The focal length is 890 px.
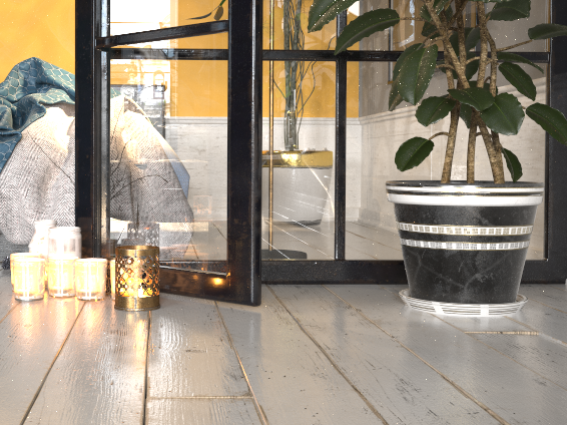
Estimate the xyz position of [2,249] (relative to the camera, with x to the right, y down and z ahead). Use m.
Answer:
(-0.93, 0.12, 2.86)

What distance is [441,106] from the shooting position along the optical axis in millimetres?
2053

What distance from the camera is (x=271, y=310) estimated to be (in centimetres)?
205

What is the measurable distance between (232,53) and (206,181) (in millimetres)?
312

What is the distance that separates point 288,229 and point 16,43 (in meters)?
3.03

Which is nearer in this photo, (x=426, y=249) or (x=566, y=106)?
(x=426, y=249)

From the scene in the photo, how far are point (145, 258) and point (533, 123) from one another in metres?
1.16

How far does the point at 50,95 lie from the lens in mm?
3034

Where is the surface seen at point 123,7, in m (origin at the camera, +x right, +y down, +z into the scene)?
(-0.42, -0.54, 2.28)

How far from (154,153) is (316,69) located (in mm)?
543

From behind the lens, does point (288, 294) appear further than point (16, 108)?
No

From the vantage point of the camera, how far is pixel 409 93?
1917 mm

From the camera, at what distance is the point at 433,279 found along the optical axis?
2.06 metres

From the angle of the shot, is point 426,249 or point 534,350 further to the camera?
point 426,249

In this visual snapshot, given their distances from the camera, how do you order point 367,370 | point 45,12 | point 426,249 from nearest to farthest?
point 367,370 < point 426,249 < point 45,12

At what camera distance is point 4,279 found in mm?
2490

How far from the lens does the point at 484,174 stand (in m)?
2.56

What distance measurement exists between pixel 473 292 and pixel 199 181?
2.22 feet

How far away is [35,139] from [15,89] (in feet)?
1.88

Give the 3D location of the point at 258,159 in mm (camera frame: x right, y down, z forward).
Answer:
(-57, -120, 2025)

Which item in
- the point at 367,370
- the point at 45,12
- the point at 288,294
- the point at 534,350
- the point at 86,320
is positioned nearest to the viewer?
the point at 367,370

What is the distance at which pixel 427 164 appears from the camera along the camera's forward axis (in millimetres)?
2531

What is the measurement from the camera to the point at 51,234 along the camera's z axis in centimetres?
225
